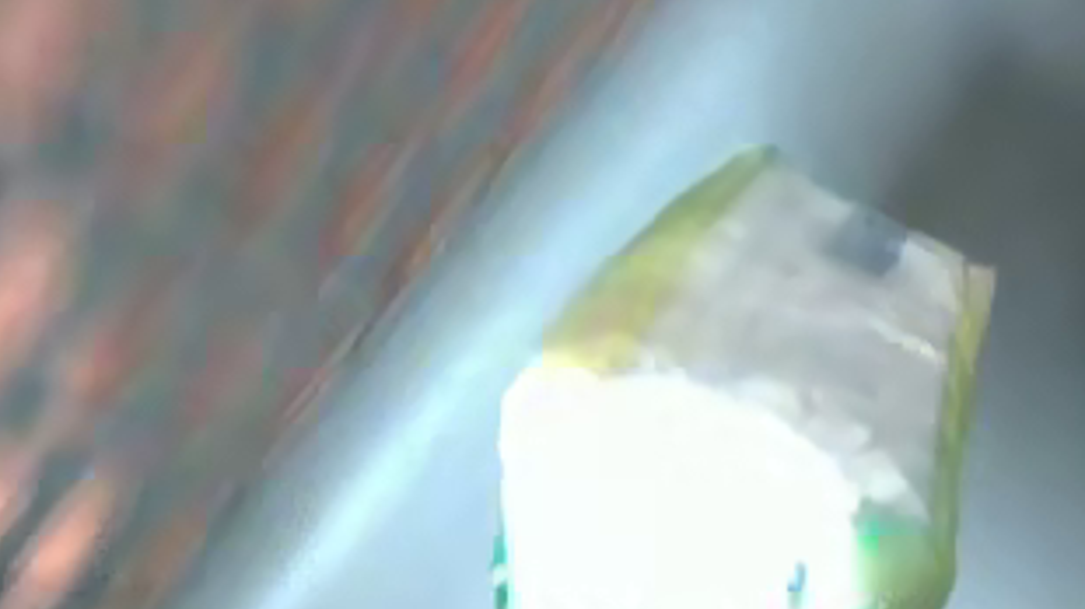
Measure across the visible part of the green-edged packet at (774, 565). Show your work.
Physical span ≈ 2.5 cm
Endpoints: (503, 529), (950, 589)
Apparent span = √((950 - 503)² + (589 - 529)²) = 451 px
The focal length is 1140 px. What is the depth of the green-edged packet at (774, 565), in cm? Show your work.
Depth = focal length × physical span / apparent span = 1140 × 2.5 / 451 = 6.3 cm
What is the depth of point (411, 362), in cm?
23.1
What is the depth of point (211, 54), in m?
0.150
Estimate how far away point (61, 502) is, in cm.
18.2
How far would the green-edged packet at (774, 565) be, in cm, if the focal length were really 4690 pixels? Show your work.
Depth = focal length × physical span / apparent span = 4690 × 2.5 / 451 = 26.0 cm
